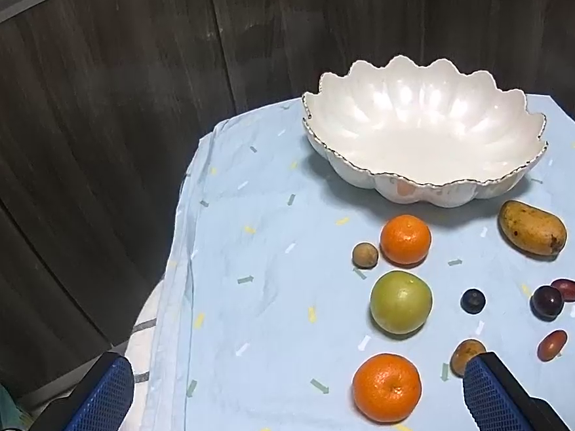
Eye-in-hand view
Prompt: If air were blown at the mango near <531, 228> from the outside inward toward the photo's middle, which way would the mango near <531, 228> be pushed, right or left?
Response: left

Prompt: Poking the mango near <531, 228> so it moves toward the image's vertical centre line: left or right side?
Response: right

